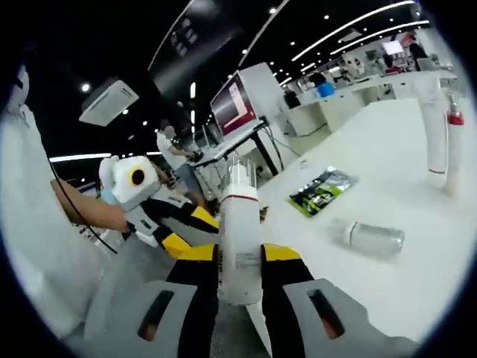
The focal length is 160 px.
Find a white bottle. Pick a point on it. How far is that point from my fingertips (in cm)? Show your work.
Where the fingertips would meet: pixel (253, 240), depth: about 12.8 cm
White bottle: pixel (238, 224), depth: about 11.0 cm
Ahead = object depth - fingertip depth = 11.0 - 12.8 = -1.8 cm
Right of the fingertips: about -1.2 cm
Down from the fingertips: about -2.1 cm
Distance = sqrt(ahead^2 + right^2 + down^2) = sqrt((-1.8)^2 + (-1.2)^2 + (-2.1)^2) = 3.0 cm
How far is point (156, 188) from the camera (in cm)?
22.2
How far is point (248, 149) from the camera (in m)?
2.145
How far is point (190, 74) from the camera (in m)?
0.614
